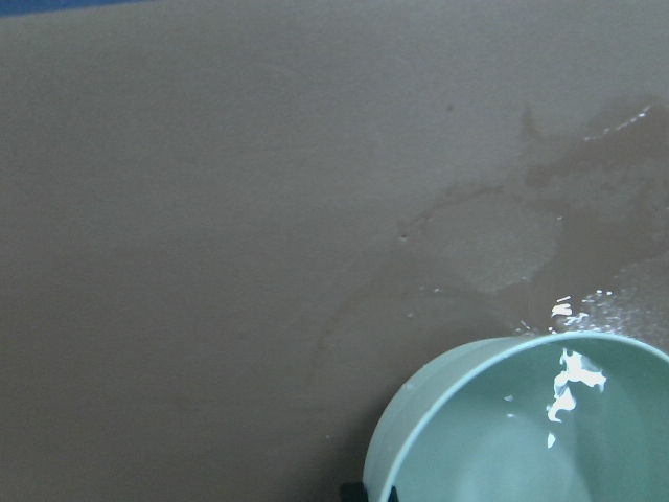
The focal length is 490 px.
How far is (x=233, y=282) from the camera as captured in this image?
0.169m

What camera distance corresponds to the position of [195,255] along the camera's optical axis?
0.166 metres

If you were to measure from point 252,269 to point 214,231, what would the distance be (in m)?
0.018

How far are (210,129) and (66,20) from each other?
0.055m

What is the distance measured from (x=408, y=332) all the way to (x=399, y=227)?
0.039m

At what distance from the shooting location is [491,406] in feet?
0.602

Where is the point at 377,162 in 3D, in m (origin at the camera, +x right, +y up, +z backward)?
(0.015, 0.033, -0.175)

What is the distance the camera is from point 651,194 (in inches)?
7.71

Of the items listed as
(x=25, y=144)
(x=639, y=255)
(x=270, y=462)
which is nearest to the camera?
(x=25, y=144)

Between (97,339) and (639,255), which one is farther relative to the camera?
(639,255)

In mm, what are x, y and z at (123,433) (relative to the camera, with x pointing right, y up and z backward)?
(-72, -61, -166)

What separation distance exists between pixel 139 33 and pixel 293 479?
163 mm

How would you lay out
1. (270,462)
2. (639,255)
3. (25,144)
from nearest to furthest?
(25,144), (270,462), (639,255)

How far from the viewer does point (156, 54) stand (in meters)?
0.159

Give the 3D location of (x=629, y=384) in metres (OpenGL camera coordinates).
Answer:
(0.109, -0.048, -0.179)

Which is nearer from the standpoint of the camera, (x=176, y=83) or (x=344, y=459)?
(x=176, y=83)

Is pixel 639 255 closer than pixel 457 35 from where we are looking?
No

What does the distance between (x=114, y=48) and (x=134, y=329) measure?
0.092 metres

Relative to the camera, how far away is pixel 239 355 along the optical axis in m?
0.171

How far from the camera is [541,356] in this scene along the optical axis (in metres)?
0.181

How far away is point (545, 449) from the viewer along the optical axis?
0.187 meters

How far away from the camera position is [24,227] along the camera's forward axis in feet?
0.511

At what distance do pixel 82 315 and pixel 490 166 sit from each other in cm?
15.3
